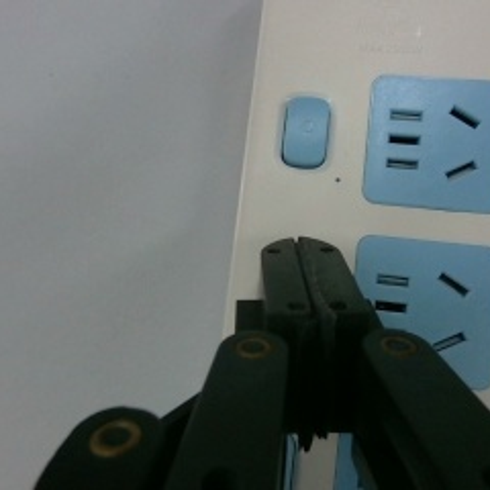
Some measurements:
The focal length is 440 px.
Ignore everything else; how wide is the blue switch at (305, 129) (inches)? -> 0.4 inches.
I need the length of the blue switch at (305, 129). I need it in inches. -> 0.8 inches.
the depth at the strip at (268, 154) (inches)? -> 4.7 inches.
